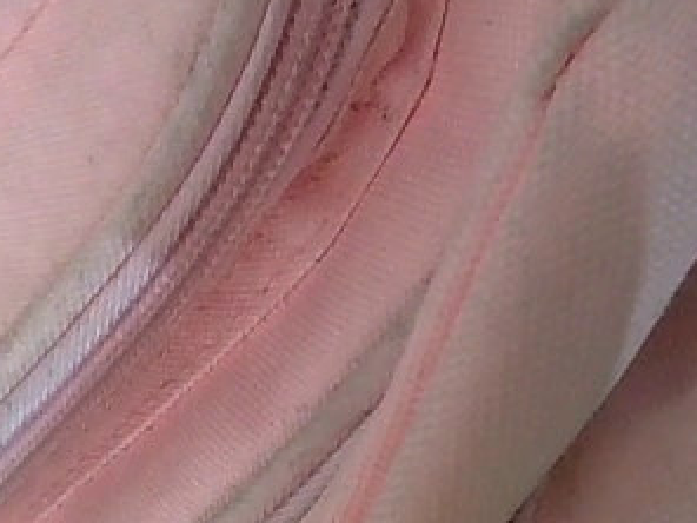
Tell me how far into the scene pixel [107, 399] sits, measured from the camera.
about 12.1 centimeters

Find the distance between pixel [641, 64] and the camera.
about 6.9 centimeters

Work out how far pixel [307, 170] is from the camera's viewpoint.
about 11.4 centimeters

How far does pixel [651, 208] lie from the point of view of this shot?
about 7.1 centimeters

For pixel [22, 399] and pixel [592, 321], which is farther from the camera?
pixel [22, 399]

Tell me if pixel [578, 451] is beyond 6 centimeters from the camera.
yes

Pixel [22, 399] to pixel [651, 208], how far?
about 8.5 centimeters

